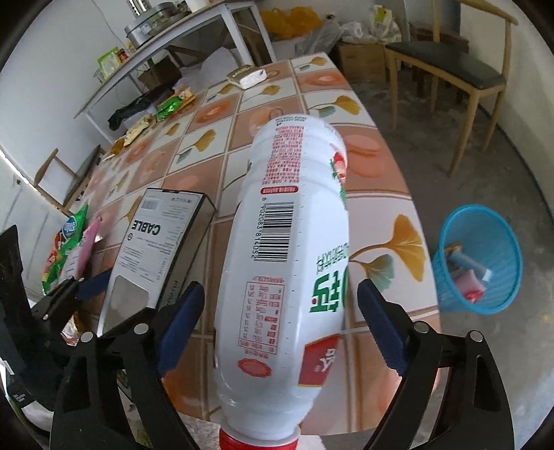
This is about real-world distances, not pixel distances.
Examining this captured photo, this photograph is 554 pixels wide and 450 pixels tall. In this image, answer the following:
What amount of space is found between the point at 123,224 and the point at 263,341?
270mm

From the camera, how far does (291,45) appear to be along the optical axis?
108.2cm

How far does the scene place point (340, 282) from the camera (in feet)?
0.28

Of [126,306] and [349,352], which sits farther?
[126,306]

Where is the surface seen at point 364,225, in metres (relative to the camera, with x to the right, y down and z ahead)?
(0.061, 0.000, 0.142)

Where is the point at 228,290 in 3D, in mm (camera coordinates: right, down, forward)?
(-20, 26, 83)

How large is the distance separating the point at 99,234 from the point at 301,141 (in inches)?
13.50

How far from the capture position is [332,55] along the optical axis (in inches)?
42.10

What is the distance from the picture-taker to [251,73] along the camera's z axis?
0.32 m

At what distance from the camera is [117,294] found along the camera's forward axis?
0.471ft

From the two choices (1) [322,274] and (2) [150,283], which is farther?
(2) [150,283]

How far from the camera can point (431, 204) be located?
1.946ft

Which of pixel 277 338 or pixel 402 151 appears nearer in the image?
pixel 277 338

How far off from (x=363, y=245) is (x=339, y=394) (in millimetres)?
95

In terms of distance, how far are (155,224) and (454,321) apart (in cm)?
69.9

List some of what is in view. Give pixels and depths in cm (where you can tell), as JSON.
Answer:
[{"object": "blue mesh wastebasket", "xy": [478, 260]}, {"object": "strawberry label", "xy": [339, 166], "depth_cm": 11.1}]

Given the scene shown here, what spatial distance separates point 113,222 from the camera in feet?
0.85

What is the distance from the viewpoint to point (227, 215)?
0.18 metres
